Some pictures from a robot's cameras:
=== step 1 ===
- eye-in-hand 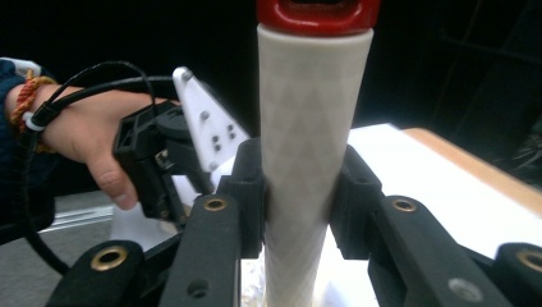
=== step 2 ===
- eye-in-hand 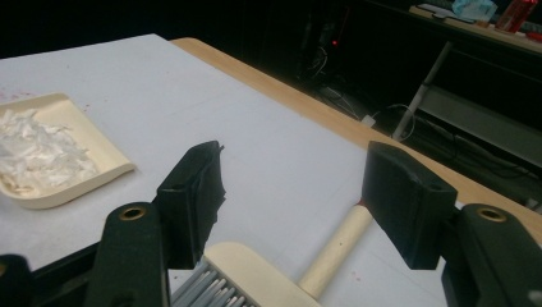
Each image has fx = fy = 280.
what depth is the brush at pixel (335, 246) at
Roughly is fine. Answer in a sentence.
The depth of the brush at pixel (335, 246) is 25cm.
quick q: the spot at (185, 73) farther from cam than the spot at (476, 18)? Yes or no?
No.
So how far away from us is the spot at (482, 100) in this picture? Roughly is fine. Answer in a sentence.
From the viewpoint of this photo, the spot at (482, 100) is 134cm away.
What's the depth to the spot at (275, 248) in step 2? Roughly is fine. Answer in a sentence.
Looking through the camera, the spot at (275, 248) in step 2 is about 26cm away.
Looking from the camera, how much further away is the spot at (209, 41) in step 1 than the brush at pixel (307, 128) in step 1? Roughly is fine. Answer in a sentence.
How much farther the spot at (209, 41) in step 1 is than the brush at pixel (307, 128) in step 1 from the camera: 82cm.
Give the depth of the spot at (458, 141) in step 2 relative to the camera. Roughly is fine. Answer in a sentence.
The range from the camera to the spot at (458, 141) in step 2 is 173cm.
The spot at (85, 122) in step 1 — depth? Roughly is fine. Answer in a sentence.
The camera is separated from the spot at (85, 122) in step 1 by 22cm.
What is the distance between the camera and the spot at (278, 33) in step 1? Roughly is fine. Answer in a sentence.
The estimated depth of the spot at (278, 33) in step 1 from the camera is 6cm.
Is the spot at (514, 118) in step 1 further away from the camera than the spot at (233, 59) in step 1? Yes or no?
Yes.
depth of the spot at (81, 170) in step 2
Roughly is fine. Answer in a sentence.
The scene depth at the spot at (81, 170) in step 2 is 27cm.
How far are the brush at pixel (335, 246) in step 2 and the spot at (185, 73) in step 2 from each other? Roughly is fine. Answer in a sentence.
From the brush at pixel (335, 246) in step 2 to the spot at (185, 73) in step 2 it is 39cm.
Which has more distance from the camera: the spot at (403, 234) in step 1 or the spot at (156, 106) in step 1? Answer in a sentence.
Measured from the camera, the farther of the spot at (156, 106) in step 1 and the spot at (403, 234) in step 1 is the spot at (156, 106) in step 1.
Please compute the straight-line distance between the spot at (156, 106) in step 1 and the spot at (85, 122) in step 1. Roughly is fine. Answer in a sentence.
distance from the spot at (156, 106) in step 1 to the spot at (85, 122) in step 1 is roughly 6cm
